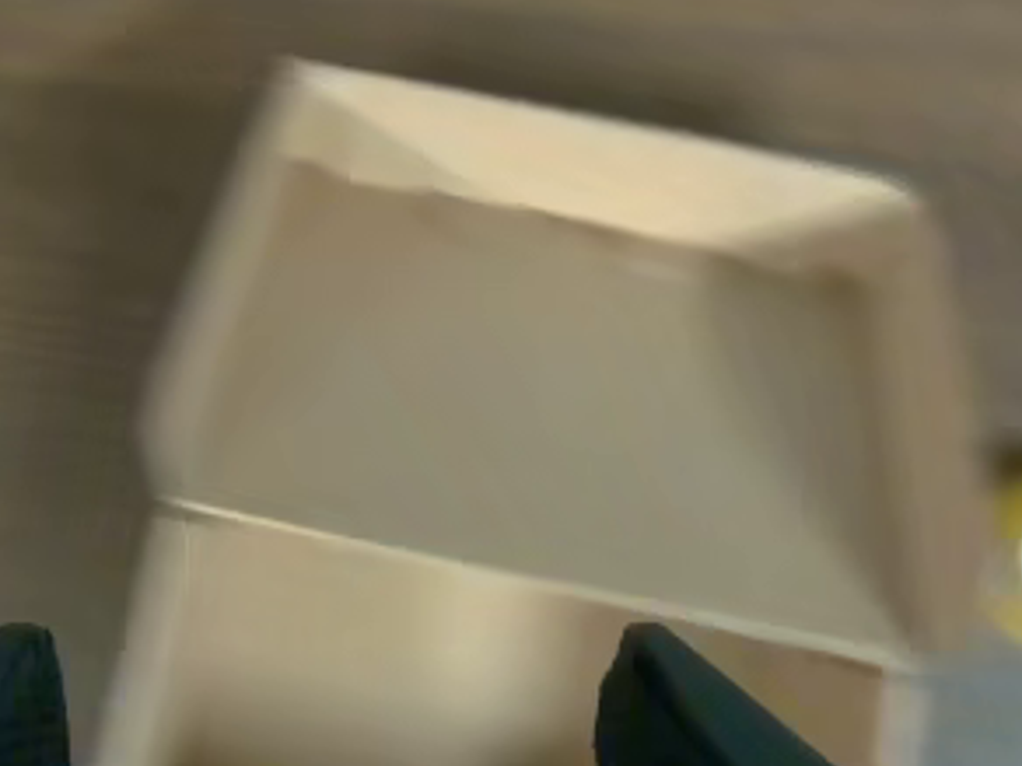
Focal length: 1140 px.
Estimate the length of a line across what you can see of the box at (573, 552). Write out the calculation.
Real size ≈ 21.0 cm
Endpoints: (153, 473), (961, 625)
Size in the image = √((961 − 153)² + (625 − 473)²) = 822 px
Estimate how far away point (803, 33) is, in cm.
41.6
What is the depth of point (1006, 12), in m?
0.41
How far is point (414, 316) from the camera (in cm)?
34.4
